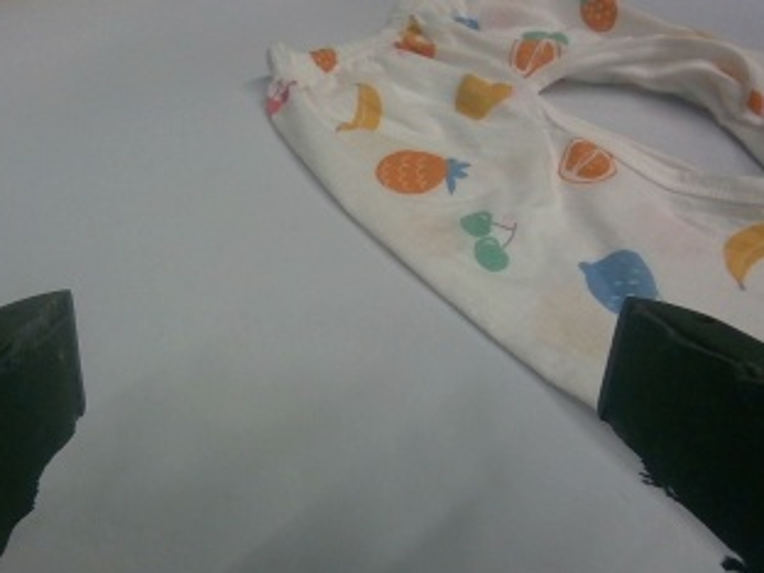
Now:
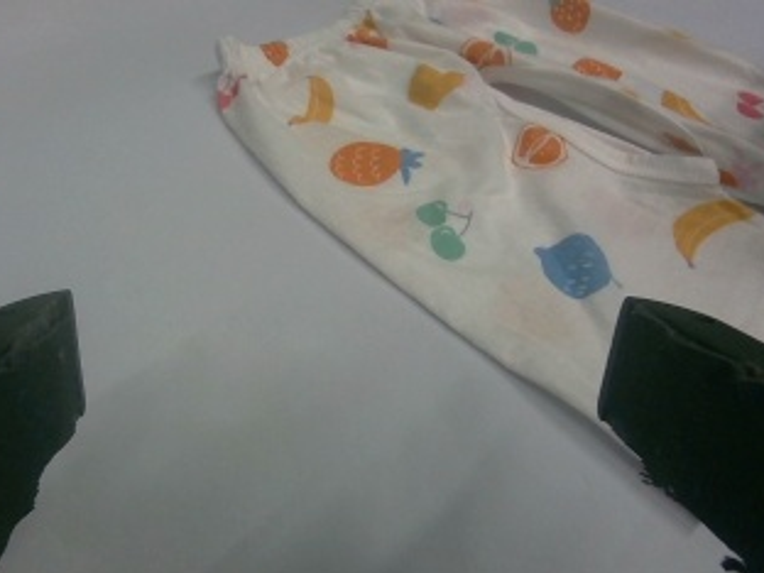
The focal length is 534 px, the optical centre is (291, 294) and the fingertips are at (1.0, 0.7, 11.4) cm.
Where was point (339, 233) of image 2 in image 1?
[383, 240]
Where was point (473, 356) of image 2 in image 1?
[514, 367]
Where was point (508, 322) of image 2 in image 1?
[549, 335]
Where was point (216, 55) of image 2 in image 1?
[267, 61]
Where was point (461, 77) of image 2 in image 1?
[509, 88]
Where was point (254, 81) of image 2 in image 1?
[304, 87]
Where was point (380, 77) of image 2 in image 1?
[427, 85]
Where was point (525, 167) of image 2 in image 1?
[572, 181]
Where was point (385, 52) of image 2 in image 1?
[432, 61]
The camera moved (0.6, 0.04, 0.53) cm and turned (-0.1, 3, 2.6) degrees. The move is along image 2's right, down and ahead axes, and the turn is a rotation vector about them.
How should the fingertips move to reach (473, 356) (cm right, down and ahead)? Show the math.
Same point in image 1: (514, 367)
Lens distortion: small
Without the rotation = (514, 367) rotated by (0.1, -3, -2.6) degrees = (485, 355)
Disparity in x = 485 - 473 = 12 px
Pixels from centre = 485 - 291 = 194 px
Depth = (focal length · move right - pixels from centre · move ahead) / disparity = (534 · 0.6 - 194 · 0.53) / 12 = (320.4 - 102.82) / 12 = 217.58 / 12 = 18.1 cm
Right of the camera = (x - centre x) · depth / focal length = (473 - 291) · 18.1 / 534 = 6.2 cm
Down from the camera = (y - centre y) · depth / focal length = (356 - 294) · 18.1 / 534 = 2.1 cm
Offset = (right, down, depth) - fingertips = (6.2, 2.1, 18.1) - (1.0, 0.7, 11.4) = (5.2, 1.4, 6.7) cm
Between the fingers? no
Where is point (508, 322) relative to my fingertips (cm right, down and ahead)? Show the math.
Same point in image 1: (549, 335)
Lens distortion: small, but the shift is too small to rely on once the turn is undone
Depth by eye ≈ 18.3 cm
Right of the camera = (x - centre x) · depth / focal length = (508 - 291) · 18.3 / 534 = 7.4 cm
Down from the camera = (y - centre y) · depth / focal length = (322 - 294) · 18.3 / 534 = 1.0 cm
Offset = (right, down, depth) - fingertips = (7.4, 1.0, 18.3) - (1.0, 0.7, 11.4) = (6.4, 0.3, 6.9) cm
Between the fingers? no
